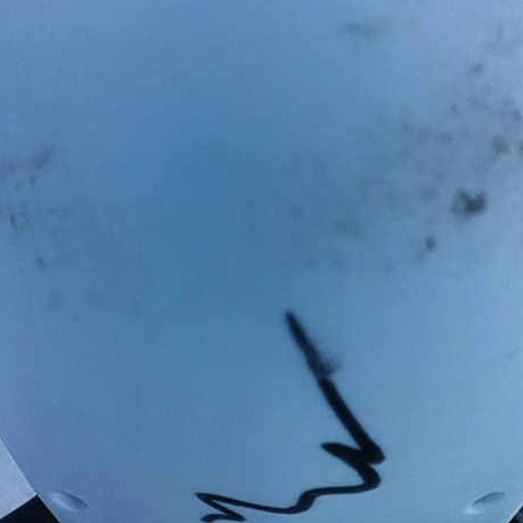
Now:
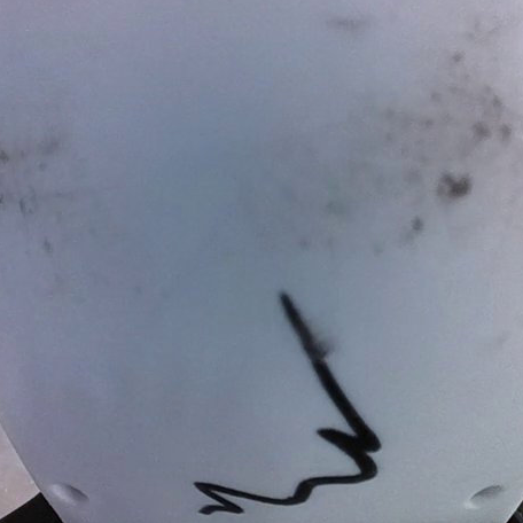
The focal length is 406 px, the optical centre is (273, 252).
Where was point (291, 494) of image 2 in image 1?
moved
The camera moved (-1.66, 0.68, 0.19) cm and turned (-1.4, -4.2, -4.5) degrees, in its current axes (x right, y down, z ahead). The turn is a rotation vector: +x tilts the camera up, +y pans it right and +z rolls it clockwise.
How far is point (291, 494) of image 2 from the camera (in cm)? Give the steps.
In image 1: it moved, so can't triangulate
Estimated depth ≈ 5.0 cm
